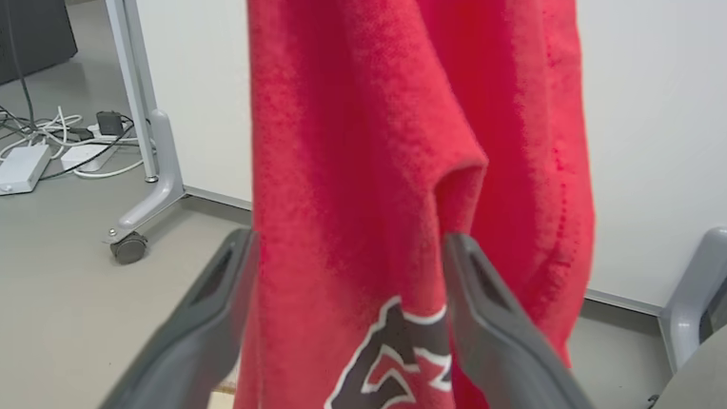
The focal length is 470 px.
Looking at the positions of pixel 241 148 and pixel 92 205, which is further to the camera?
pixel 92 205

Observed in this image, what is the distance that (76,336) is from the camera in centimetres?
71.9

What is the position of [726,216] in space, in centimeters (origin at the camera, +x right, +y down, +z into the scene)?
(48.7, 1.6, 61.7)

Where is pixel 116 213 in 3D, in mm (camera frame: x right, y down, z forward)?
(-545, 20, 1006)

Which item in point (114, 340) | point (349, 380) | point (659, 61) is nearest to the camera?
point (349, 380)

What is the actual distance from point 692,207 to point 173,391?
735 millimetres

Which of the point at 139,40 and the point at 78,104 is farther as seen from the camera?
the point at 78,104

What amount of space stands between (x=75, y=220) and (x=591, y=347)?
3.393 ft

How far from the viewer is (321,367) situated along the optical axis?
0.430 ft

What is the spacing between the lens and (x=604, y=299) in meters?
0.747

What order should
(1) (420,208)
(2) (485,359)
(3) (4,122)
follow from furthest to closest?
1. (3) (4,122)
2. (1) (420,208)
3. (2) (485,359)

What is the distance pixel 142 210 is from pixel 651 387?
3.029 ft

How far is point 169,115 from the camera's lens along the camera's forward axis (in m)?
0.881

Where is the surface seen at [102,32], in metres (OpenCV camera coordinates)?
(-1.306, -0.860, 2.291)

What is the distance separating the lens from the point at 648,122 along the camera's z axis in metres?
0.595

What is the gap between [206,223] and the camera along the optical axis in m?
0.985

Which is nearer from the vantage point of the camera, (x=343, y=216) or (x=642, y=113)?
(x=343, y=216)

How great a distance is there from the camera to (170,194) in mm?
939

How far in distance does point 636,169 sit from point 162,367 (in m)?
0.693

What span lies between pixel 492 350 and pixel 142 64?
36.25 inches

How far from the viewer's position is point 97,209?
39.94 inches

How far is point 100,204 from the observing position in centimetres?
102.8

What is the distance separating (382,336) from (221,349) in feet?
0.214
